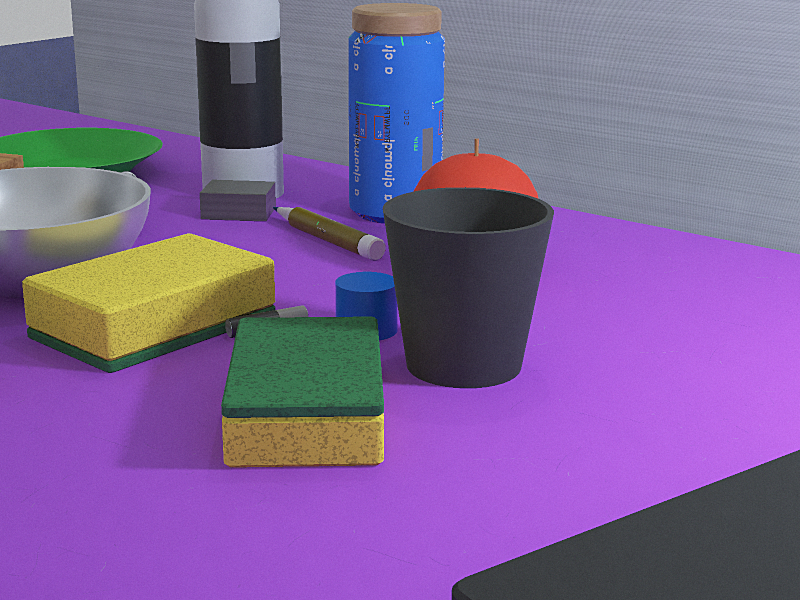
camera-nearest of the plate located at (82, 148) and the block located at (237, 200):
The block
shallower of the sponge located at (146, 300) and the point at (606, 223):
The sponge located at (146, 300)
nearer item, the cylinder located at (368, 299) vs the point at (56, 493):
The point at (56, 493)
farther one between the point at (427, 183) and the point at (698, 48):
The point at (698, 48)
